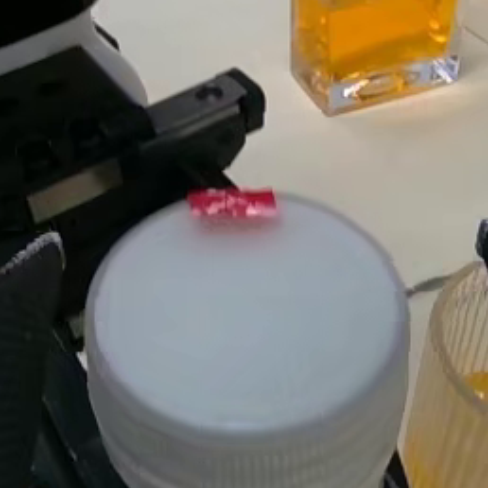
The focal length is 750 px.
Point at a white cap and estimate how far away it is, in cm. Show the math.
Location: (248, 341)
Edge pixels: (89, 368), (407, 368)
Size in pixels = 407 − 89 = 318 px
True size ≈ 3.6 cm
Depth = focal length × true size ÷ size in pixels = 750 × 3.6 ÷ 318 = 8.5 cm
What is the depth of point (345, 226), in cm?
9.6
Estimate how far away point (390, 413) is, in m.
0.086
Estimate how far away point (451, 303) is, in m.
0.219
